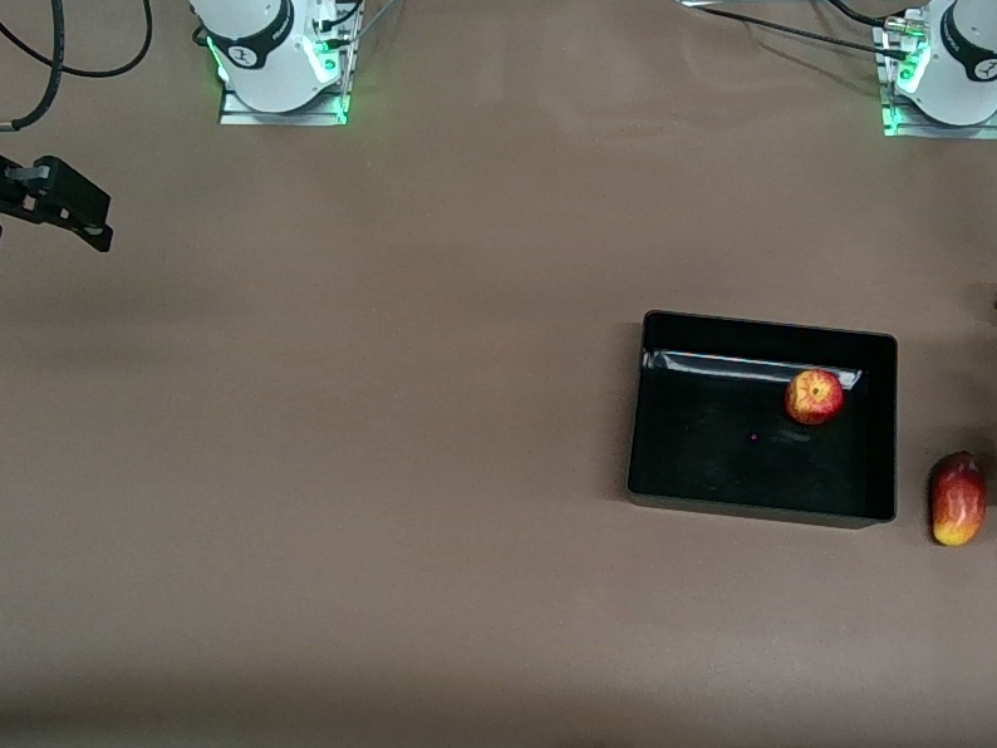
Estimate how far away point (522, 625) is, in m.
1.020
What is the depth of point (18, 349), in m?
1.138
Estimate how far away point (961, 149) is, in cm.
124.1
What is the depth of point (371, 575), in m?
1.037
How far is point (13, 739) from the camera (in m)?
0.973
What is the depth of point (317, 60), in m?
1.252
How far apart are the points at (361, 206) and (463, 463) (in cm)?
43.0
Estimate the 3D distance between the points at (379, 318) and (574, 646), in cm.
52.5
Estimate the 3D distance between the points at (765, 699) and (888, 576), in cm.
22.0
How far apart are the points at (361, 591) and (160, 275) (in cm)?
55.4
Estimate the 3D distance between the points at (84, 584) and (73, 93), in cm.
77.1
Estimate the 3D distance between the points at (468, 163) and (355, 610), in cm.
66.5
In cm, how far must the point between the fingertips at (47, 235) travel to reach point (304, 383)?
46.3
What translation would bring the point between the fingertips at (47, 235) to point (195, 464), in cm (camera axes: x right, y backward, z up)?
-8.5, -40.9, -22.0
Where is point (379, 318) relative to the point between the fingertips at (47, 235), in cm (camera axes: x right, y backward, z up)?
14.0, -47.7, -1.9
